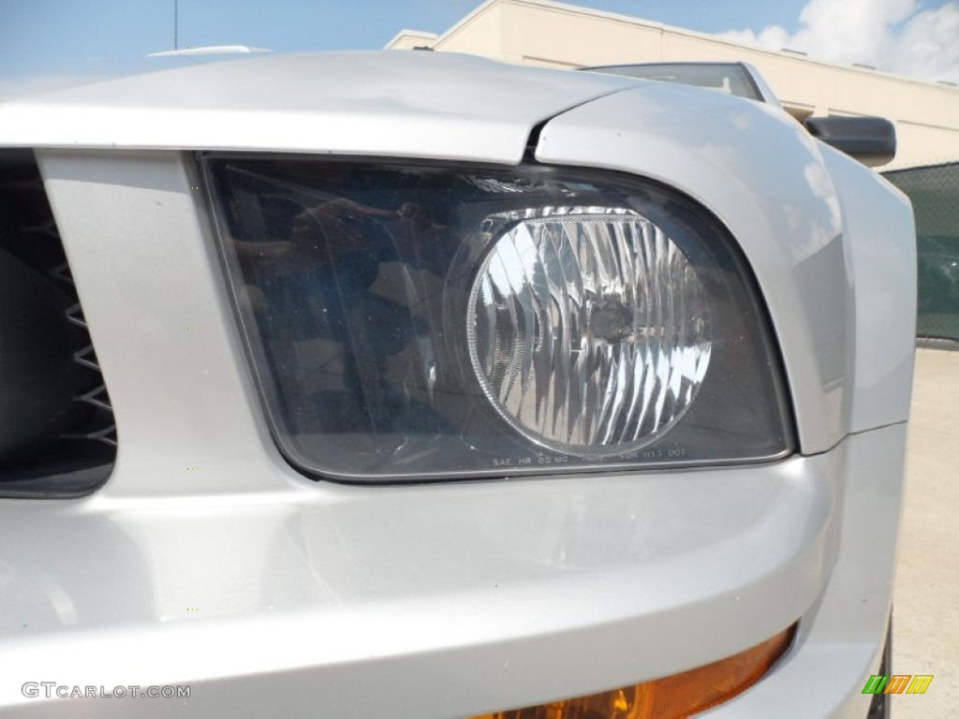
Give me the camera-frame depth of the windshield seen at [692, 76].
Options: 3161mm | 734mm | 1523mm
3161mm
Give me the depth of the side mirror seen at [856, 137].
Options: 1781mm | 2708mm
2708mm
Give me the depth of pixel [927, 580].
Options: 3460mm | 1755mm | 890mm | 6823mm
3460mm
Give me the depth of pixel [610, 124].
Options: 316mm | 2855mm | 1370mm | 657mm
1370mm
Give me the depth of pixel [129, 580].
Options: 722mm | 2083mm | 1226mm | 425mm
1226mm
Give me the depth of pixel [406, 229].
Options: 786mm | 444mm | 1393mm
1393mm
